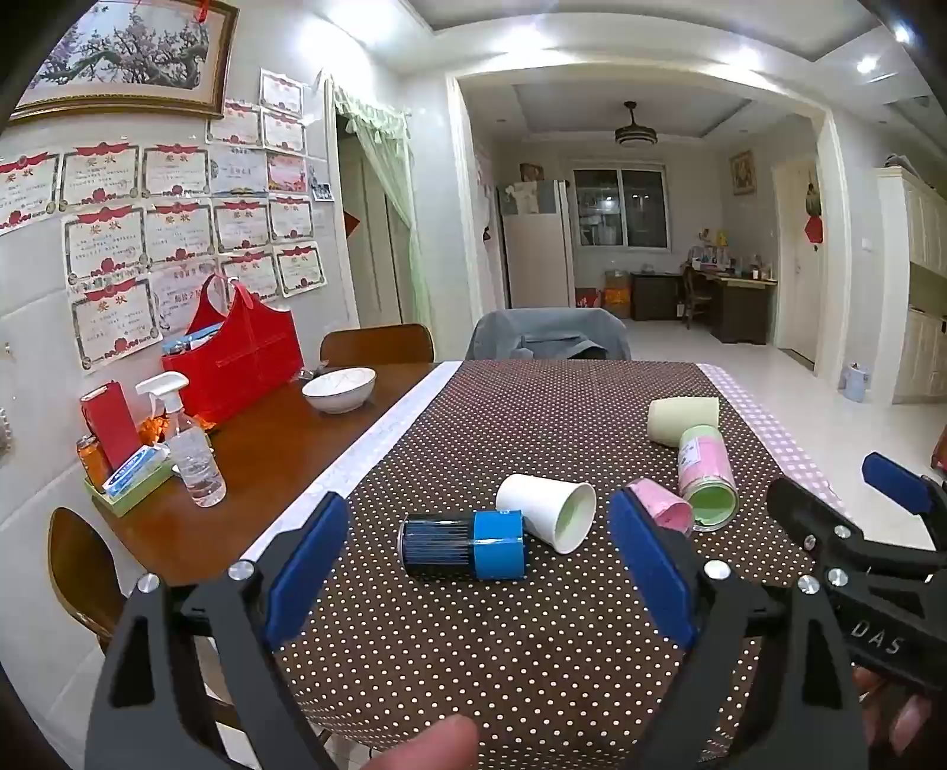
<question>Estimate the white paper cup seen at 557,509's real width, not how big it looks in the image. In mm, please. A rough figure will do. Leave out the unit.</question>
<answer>59</answer>
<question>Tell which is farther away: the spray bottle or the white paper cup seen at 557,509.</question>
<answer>spray bottle</answer>
